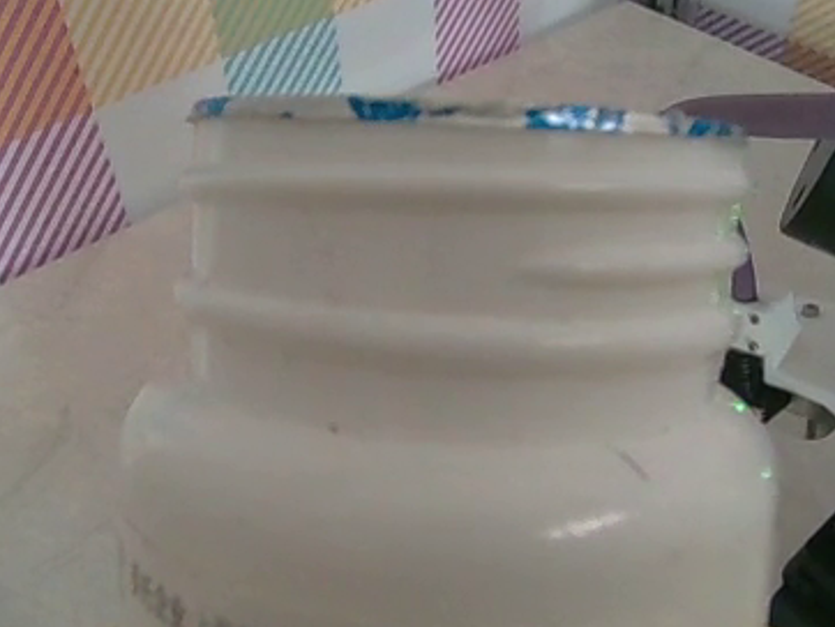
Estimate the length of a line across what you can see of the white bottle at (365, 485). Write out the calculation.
True span ≈ 4.1 cm
Opposite edges: (121, 485), (776, 485)
Span in the image = 776 - 121 = 655 px
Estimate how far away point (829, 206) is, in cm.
20.0
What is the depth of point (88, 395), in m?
0.473
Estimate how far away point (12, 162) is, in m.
0.517
